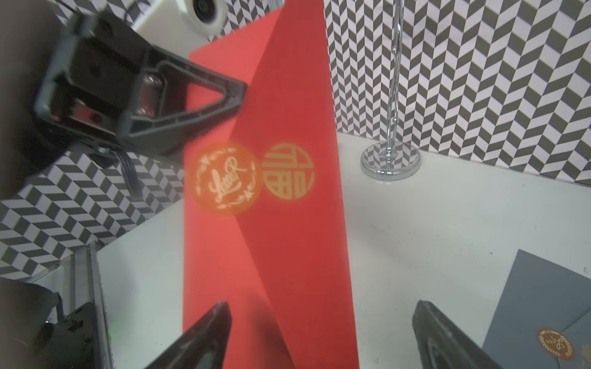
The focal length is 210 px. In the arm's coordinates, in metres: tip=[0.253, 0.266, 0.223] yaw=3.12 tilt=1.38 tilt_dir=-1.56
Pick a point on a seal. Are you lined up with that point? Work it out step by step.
Seal: at (225, 177)
Spot straight below the gripper: below the picture
Error right in the picture ≈ -0.040 m
Error up in the picture ≈ 0.049 m
Picture right, in the arm's axes = (cos(yaw), sin(yaw)) = (cos(3.12), sin(3.12)) = (-1.000, 0.022)
Picture up, in the arm's axes = (-sin(yaw), cos(yaw)) = (-0.022, -1.000)
Move = error right × picture right + error up × picture up = -0.040 × (-1.000, 0.022) + 0.049 × (-0.022, -1.000) = (0.039, -0.050) m
Goal = tip + move = (0.253, 0.266) + (0.039, -0.050) = (0.292, 0.216) m
Distance to move = √(0.039² + (-0.050)²) = 0.063 m
Lined up (within 0.02 m)? 0.063 ≥ 0.02, so no
